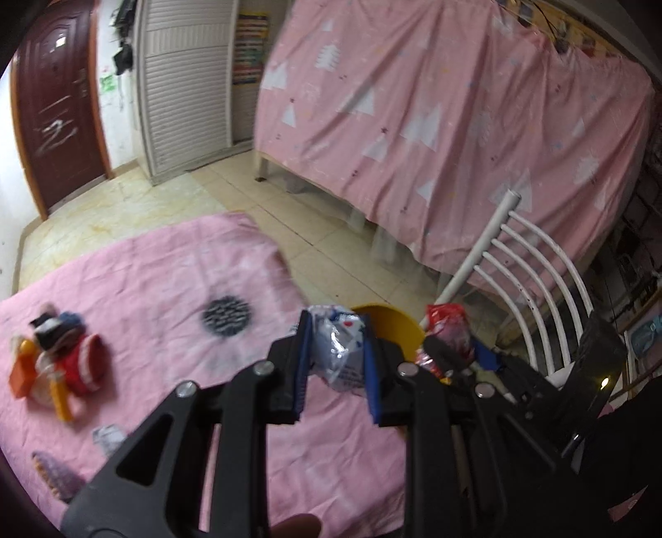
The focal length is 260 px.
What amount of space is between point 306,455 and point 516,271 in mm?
1132

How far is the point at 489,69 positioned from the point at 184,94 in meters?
1.897

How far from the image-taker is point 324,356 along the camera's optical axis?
10.0 centimetres

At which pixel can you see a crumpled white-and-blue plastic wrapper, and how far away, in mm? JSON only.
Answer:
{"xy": [339, 351], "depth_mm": 96}

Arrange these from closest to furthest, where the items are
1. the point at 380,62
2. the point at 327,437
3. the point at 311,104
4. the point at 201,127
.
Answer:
the point at 327,437 → the point at 380,62 → the point at 311,104 → the point at 201,127

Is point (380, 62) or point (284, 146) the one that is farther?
point (284, 146)

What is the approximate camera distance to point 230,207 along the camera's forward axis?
5.037 ft

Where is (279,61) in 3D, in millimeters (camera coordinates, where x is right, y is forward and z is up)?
(-337, 1165, 1213)

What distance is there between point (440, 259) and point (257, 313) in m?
1.053

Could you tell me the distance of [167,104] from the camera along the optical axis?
1.260 meters

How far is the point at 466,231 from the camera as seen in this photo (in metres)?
1.026

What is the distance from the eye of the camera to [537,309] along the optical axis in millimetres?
348

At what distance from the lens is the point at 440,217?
1.069 meters

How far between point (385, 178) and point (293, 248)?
0.612 metres

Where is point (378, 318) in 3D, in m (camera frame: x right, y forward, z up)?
(0.075, 0.430, -0.098)

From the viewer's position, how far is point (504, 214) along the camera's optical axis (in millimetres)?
407

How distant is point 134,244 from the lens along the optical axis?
26.0 centimetres
